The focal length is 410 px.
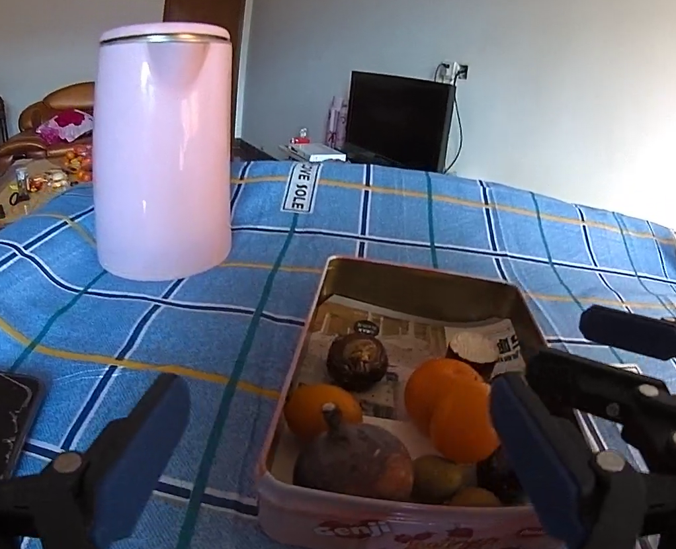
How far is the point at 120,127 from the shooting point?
0.27 m

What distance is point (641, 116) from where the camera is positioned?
3.271ft

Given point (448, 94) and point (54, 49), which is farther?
point (54, 49)

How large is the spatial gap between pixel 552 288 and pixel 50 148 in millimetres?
3277

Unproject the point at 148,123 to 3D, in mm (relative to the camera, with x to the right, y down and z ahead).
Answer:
(-145, -115, 269)

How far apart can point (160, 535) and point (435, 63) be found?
2.06 metres

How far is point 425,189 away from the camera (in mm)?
486

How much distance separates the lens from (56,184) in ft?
4.76

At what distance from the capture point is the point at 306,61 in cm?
282.6

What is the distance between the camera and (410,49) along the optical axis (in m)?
1.88

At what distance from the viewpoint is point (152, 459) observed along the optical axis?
8.2cm

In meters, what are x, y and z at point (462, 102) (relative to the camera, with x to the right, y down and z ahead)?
(0.573, -0.789, 1.685)

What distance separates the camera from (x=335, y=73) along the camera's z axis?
251.0 cm

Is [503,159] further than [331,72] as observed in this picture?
No

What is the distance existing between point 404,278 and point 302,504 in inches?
7.90

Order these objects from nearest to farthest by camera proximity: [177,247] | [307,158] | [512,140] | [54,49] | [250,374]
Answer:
1. [250,374]
2. [177,247]
3. [512,140]
4. [307,158]
5. [54,49]

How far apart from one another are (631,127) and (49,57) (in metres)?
4.37
